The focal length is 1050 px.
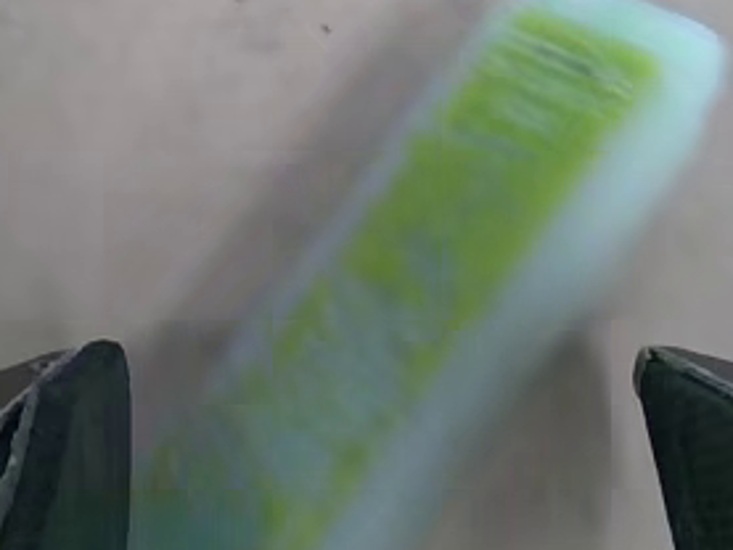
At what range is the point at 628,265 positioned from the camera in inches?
4.38

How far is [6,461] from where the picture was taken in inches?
2.72

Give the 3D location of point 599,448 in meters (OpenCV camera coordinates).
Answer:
(0.022, 0.017, 0.104)

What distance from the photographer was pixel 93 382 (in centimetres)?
8.7

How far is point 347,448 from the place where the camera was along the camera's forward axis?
9.3 centimetres

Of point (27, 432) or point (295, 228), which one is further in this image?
point (295, 228)

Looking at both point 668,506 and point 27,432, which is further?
point 668,506

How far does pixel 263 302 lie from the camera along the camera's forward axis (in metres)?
0.109

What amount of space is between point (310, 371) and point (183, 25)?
0.048m

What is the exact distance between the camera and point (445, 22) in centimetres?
12.2

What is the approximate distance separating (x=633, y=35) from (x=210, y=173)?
4.6 cm

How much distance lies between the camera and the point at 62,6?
120mm

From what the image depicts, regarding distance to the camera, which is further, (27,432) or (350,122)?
(350,122)

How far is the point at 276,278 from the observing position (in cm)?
11.0

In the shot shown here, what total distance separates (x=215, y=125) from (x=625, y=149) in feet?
0.143

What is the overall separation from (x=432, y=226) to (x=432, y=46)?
3.0cm

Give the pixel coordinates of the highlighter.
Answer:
[419, 308]

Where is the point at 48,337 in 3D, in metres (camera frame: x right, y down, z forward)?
(-0.033, 0.007, 0.107)
